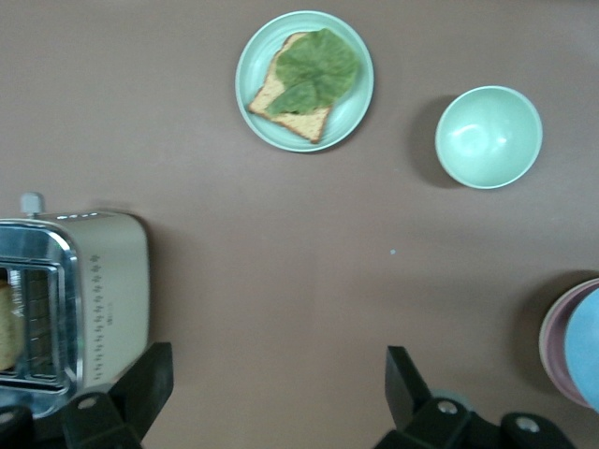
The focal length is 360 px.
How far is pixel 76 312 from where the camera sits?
43.2cm

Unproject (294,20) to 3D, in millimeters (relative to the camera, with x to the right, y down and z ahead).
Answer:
(-12, -303, 523)

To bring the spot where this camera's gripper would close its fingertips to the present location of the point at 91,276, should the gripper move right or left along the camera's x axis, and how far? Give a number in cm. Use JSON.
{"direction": "left", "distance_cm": 25.3}

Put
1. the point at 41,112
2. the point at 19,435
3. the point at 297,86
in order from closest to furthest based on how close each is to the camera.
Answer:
the point at 19,435, the point at 297,86, the point at 41,112

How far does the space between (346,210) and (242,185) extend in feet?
0.548

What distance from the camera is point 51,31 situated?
1.884ft

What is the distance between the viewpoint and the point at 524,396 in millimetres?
564

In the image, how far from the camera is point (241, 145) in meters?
0.566

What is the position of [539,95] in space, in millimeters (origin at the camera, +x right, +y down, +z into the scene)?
(341, -191, 517)

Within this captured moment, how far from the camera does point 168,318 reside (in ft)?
1.997

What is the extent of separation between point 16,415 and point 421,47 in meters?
0.588

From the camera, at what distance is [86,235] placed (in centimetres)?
45.7

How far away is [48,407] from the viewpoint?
0.454m

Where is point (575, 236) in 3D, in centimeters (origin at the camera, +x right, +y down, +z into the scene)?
(40.4, 1.1, 53.2)

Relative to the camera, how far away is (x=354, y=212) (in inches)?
22.05

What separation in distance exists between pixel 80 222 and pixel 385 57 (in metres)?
0.483

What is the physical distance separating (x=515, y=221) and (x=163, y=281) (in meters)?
0.562

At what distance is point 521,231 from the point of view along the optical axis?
53.9 centimetres

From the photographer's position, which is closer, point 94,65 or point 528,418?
point 528,418

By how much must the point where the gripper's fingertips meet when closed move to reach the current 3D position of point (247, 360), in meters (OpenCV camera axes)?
(-0.081, 0.158, 0.438)

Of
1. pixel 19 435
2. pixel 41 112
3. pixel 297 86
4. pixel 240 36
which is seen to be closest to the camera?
pixel 19 435

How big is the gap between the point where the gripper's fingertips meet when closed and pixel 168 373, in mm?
47

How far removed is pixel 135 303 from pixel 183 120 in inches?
11.56

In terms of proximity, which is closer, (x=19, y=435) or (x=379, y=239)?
(x=19, y=435)

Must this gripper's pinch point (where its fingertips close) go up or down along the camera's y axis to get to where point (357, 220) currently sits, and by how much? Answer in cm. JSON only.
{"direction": "up", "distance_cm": 7.5}

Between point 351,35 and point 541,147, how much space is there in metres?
0.320
